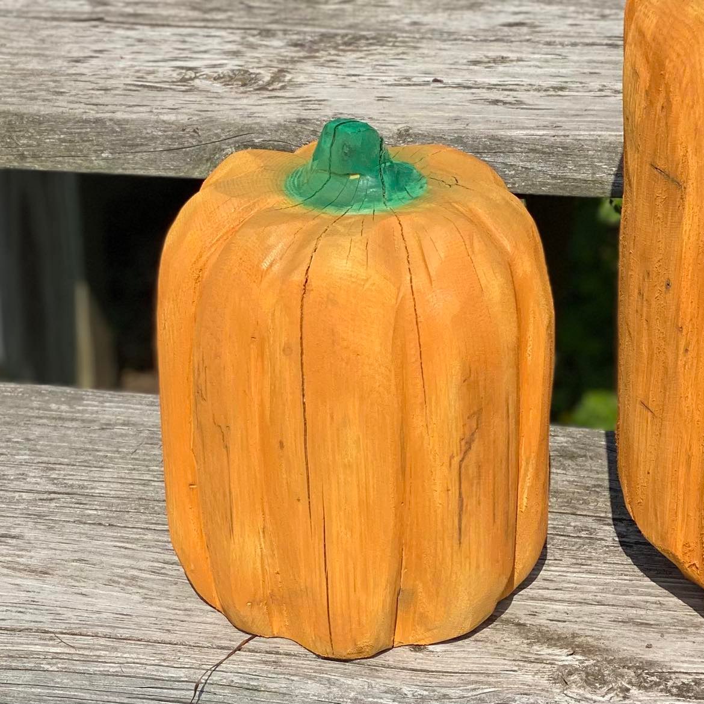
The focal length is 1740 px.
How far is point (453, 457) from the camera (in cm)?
80.1
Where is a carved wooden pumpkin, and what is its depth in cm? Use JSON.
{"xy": [356, 390], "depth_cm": 78.0}
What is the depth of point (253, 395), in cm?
79.9
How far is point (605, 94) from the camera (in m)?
1.073
